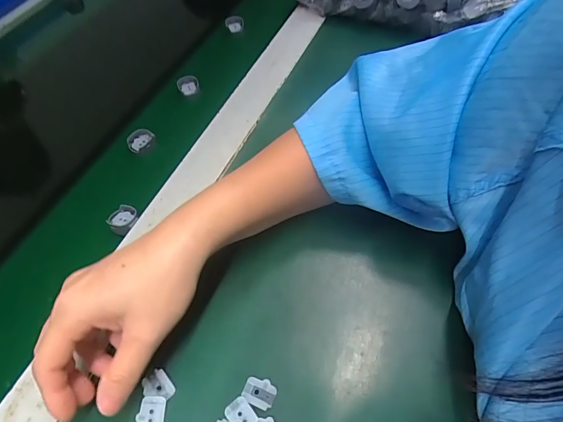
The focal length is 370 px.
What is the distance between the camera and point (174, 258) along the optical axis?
0.227 metres

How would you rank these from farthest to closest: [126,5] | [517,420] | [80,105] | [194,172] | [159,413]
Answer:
[80,105]
[126,5]
[194,172]
[159,413]
[517,420]

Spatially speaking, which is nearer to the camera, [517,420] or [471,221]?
[517,420]

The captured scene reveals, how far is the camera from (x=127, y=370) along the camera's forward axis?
218 millimetres

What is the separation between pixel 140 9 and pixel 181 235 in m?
0.652

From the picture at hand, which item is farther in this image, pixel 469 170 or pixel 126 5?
pixel 126 5

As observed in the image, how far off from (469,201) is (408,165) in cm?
4.3

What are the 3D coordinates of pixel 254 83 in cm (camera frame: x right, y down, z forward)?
(-3.2, -15.3, 44.2)

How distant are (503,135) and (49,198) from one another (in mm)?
1222

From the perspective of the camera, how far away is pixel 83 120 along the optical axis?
3.229 ft

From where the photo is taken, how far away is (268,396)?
0.244m

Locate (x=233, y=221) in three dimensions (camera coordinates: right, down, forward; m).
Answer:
(-0.032, 0.007, 0.247)

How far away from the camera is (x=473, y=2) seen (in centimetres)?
40.9

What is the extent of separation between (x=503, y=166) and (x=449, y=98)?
5.1 centimetres

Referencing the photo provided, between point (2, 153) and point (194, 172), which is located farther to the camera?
point (2, 153)

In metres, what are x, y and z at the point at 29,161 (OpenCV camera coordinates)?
(-0.691, -0.135, 1.012)

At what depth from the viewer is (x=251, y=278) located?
0.968 feet

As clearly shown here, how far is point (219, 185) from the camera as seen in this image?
0.259 metres

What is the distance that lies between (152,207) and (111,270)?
135 mm

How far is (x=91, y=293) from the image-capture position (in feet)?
0.697

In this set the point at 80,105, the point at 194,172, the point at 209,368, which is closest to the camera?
the point at 209,368

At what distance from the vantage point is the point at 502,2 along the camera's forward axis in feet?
1.298

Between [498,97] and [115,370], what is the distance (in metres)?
0.268
